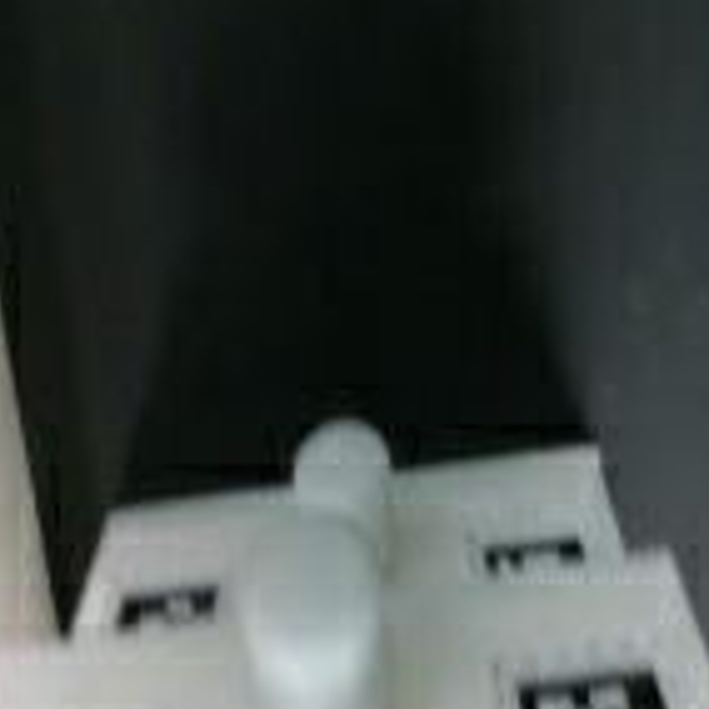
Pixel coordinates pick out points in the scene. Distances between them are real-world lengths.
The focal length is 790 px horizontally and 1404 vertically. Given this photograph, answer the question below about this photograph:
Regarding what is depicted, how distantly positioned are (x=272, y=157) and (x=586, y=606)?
82 mm

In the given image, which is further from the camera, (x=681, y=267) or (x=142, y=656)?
(x=681, y=267)

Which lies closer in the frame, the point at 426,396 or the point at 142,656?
the point at 142,656

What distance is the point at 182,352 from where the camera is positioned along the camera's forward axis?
17.3 centimetres

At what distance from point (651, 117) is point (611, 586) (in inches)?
2.52

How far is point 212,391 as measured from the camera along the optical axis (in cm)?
17.5

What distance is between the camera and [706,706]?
0.354 ft

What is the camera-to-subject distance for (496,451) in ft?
0.582

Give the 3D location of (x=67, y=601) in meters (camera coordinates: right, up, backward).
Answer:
(-0.068, -0.033, -0.188)

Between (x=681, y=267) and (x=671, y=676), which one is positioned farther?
(x=681, y=267)

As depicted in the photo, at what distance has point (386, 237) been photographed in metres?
0.167

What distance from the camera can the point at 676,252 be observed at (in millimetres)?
166

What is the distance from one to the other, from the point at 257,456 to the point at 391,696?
7.4cm

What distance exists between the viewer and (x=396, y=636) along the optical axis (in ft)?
0.388

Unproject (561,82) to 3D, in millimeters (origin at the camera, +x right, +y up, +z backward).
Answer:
(42, 31, -159)

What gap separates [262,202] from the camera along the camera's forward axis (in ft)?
0.543

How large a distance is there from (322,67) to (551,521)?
7.0cm

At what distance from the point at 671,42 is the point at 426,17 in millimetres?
49

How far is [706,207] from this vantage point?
0.163 m

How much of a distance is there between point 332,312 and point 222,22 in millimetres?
40

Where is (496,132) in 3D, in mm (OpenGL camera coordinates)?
(29, 25, -161)
